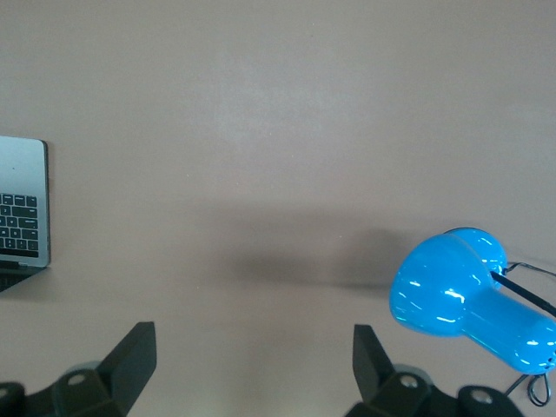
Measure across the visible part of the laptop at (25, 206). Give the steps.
True span ≈ 22.7 cm
Edge pixels: (25, 138), (25, 278)
Span in pixels = 278 − 138 = 140 px
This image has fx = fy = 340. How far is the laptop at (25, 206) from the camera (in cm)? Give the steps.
Distance from the camera = focal length × true span / span in pixels = 340 × 22.7 / 140 = 55.1 cm
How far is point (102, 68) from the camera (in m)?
0.513
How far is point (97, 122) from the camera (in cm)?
52.7
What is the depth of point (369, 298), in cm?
57.4
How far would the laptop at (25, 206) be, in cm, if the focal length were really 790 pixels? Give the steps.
Distance from the camera = focal length × true span / span in pixels = 790 × 22.7 / 140 = 128.1 cm
